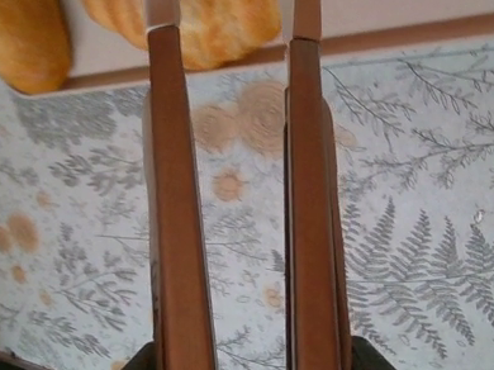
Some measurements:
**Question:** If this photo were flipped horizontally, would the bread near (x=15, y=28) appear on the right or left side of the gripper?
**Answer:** right

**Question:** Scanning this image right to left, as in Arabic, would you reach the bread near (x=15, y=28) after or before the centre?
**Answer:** after

